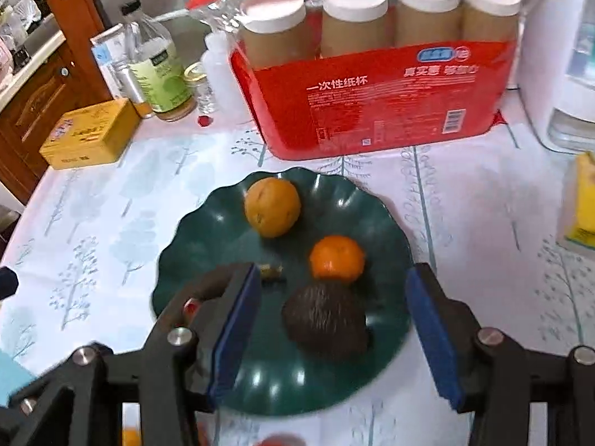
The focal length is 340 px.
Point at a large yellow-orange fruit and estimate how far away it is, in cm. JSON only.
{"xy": [271, 201], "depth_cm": 29.8}
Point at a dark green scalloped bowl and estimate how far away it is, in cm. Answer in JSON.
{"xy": [277, 382], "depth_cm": 23.6}
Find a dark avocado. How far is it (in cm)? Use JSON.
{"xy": [324, 319], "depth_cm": 22.0}
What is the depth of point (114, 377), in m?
0.061
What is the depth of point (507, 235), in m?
0.302
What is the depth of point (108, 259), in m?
0.334
